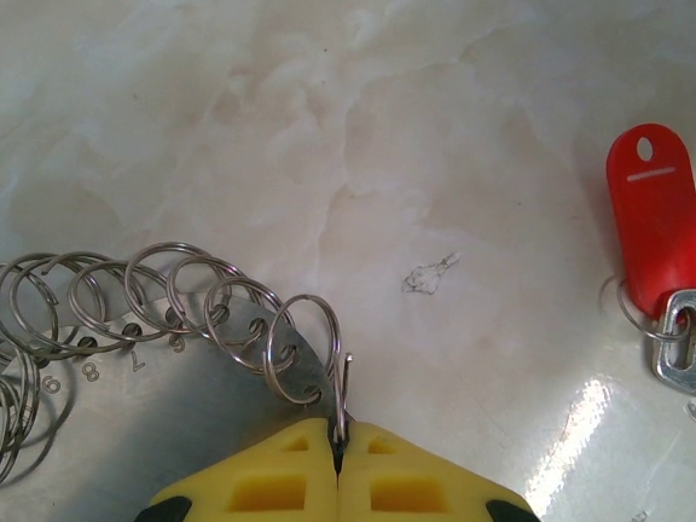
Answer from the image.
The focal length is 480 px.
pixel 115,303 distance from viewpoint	4 inches
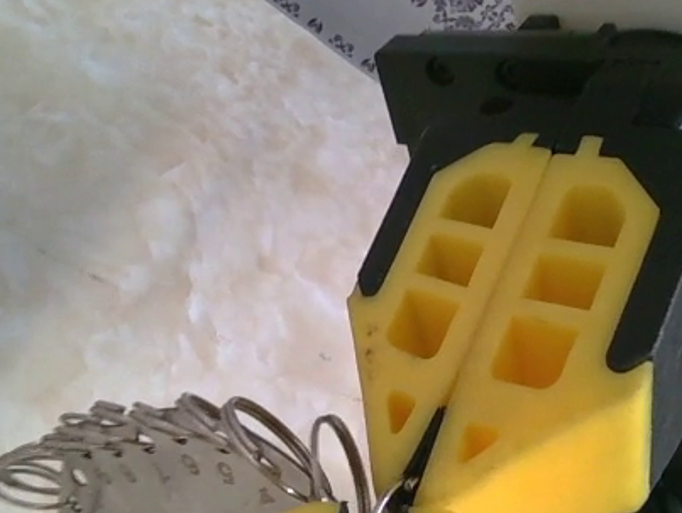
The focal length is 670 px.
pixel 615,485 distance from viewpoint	4 inches
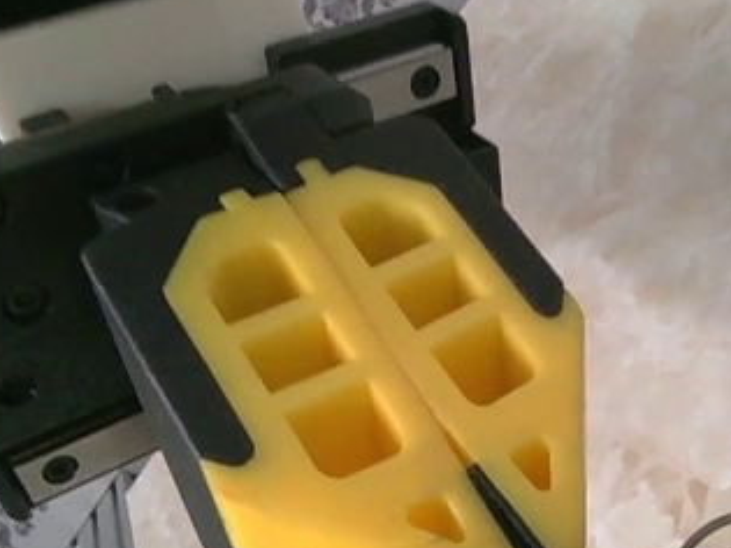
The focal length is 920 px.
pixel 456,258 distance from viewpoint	5 inches
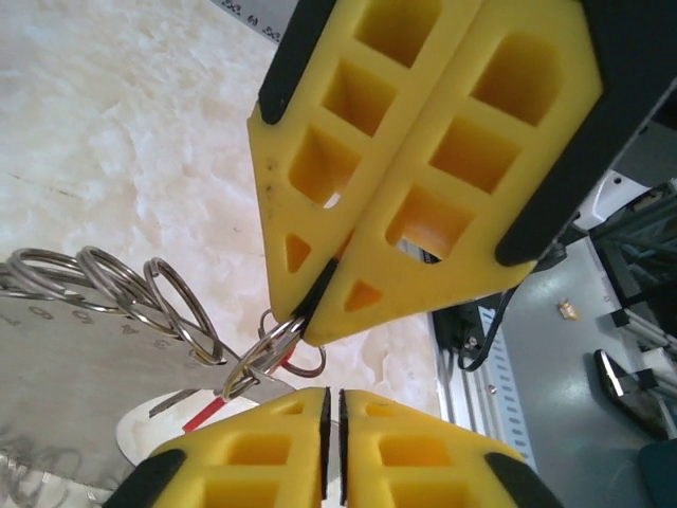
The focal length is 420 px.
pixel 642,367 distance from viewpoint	28 inches
